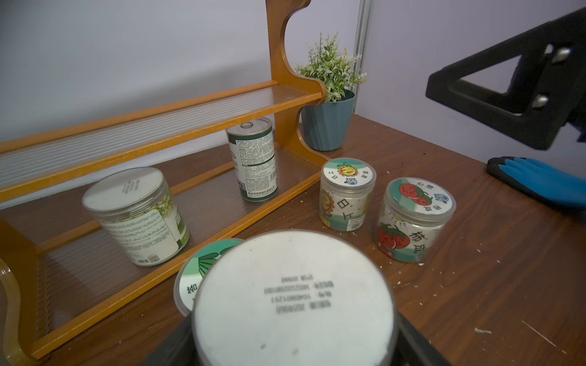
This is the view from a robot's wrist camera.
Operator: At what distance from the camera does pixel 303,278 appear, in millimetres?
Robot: 84
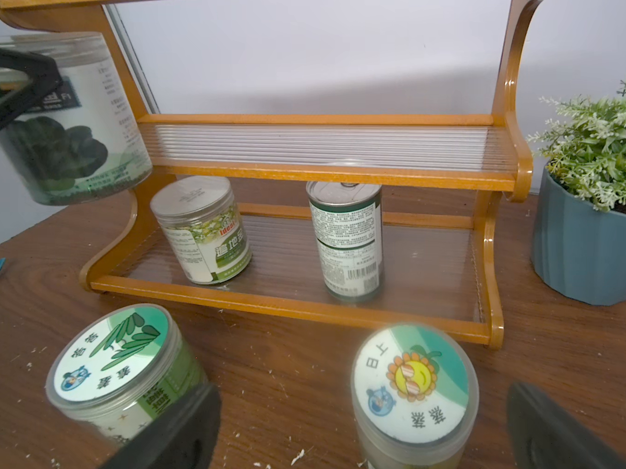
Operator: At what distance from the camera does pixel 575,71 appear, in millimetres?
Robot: 384
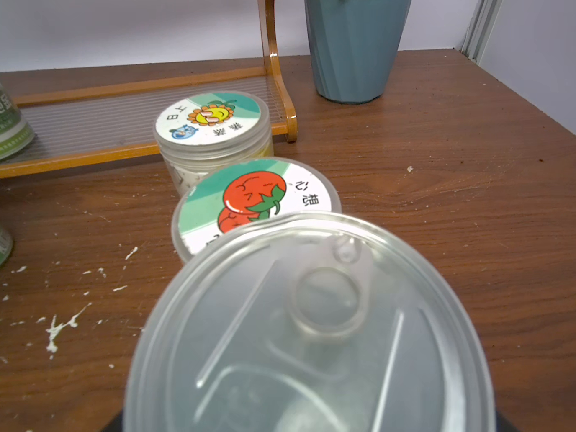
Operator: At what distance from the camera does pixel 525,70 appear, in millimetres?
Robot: 468
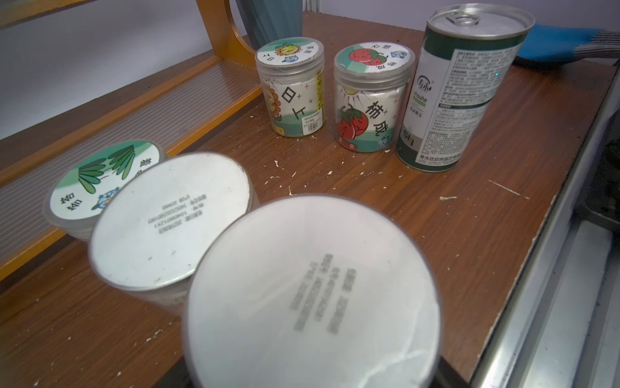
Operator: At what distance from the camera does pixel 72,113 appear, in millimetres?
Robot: 411
